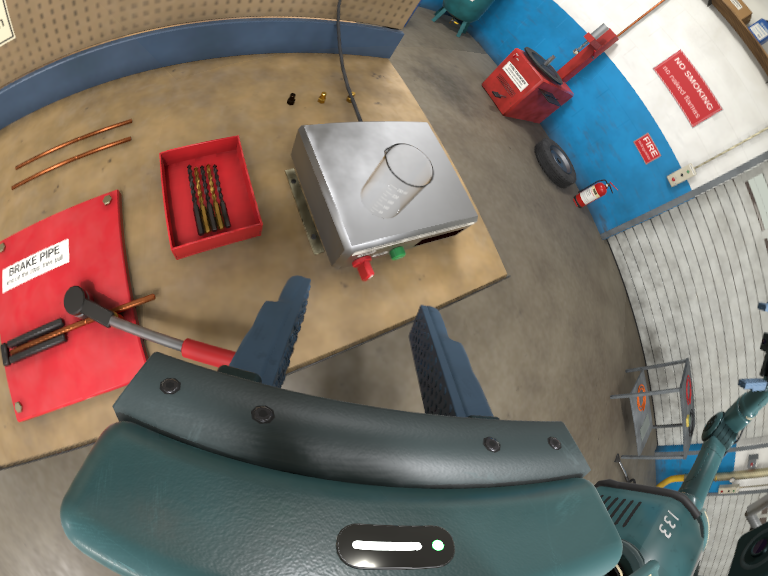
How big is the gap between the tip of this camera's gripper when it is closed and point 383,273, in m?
0.373

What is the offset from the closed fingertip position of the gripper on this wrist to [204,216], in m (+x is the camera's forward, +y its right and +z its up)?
(0.253, -0.263, 0.119)

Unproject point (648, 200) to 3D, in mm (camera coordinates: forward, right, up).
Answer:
(2260, 2735, 905)

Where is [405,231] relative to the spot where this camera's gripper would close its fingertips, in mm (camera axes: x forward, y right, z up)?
(308, 43, 96)

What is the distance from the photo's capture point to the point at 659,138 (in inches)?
75.38

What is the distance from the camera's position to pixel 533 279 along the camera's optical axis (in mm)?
2061

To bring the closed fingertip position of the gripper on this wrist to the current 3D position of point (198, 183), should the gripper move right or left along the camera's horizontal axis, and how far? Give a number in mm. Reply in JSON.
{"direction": "left", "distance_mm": 288}

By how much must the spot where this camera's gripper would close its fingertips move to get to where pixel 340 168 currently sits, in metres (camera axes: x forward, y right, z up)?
(0.291, -0.056, 0.193)

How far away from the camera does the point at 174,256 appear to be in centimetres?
37.0

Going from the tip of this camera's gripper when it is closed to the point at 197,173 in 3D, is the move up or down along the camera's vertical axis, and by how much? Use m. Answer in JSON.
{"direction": "up", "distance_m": 0.198}

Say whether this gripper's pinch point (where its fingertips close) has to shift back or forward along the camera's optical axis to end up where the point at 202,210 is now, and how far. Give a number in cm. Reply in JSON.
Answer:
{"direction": "forward", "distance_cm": 25.4}

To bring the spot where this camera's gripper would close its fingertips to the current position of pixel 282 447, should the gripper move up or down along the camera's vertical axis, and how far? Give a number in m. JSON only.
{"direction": "down", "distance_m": 0.018}

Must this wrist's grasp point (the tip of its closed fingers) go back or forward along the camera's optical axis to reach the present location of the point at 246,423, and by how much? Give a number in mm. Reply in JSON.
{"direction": "back", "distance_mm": 102}

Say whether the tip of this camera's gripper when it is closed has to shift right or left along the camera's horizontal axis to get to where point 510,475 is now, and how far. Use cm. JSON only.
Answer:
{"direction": "right", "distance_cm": 3.8}

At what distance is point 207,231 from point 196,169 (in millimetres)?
120

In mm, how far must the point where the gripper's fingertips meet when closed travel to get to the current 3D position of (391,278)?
377

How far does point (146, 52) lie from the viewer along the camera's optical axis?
0.369m

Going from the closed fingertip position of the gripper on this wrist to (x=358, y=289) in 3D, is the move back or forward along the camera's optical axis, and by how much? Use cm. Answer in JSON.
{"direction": "forward", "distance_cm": 34.4}
